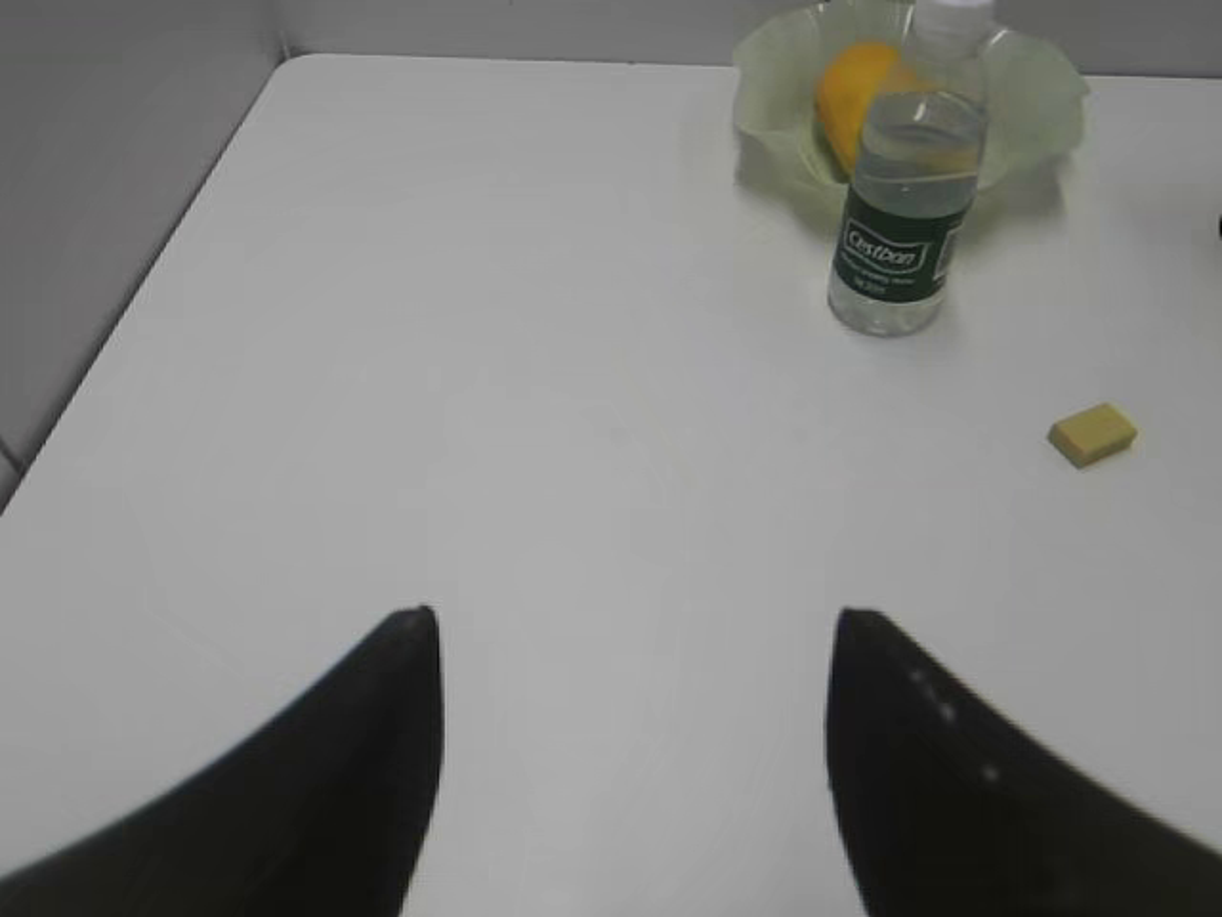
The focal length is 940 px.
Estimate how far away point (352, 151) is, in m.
0.62
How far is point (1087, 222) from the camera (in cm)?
55.9
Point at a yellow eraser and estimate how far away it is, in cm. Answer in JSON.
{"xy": [1100, 430], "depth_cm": 43.5}
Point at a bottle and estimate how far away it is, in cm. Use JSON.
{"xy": [927, 123], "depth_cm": 41.6}
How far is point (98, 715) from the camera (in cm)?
36.2
